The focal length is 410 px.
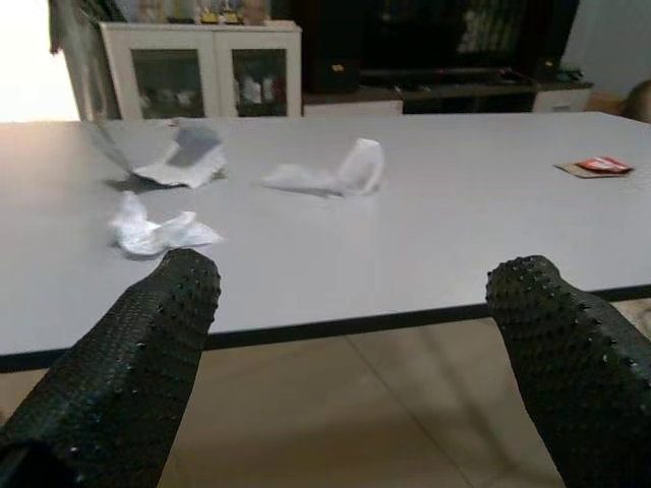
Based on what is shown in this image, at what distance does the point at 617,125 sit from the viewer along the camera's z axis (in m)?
0.930

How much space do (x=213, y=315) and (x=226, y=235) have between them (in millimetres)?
302

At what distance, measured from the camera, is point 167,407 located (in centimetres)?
7.1

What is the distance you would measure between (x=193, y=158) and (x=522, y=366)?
0.546 m

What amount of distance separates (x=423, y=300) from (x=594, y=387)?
0.247 meters

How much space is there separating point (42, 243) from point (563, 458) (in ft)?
1.376

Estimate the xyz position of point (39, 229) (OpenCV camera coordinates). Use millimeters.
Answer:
(-276, -10, 391)

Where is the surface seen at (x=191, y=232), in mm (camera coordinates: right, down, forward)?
(-126, -7, 382)

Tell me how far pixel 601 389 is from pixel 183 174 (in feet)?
1.761

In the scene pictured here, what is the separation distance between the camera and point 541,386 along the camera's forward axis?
78mm

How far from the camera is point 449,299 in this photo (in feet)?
1.021

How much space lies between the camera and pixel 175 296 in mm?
73

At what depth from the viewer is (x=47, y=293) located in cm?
29.9

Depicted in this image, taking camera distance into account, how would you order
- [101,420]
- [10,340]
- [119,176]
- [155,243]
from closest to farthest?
[101,420]
[10,340]
[155,243]
[119,176]

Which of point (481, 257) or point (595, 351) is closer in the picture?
point (595, 351)

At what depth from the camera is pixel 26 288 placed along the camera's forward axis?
0.304m

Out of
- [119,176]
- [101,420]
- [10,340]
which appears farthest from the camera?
[119,176]

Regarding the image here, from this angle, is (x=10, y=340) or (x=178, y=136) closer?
(x=10, y=340)

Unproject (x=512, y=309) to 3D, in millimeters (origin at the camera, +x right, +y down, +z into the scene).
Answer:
(41, 16, 92)

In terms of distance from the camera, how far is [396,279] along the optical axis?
0.335m

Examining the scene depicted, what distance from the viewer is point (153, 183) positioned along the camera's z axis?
0.521 metres
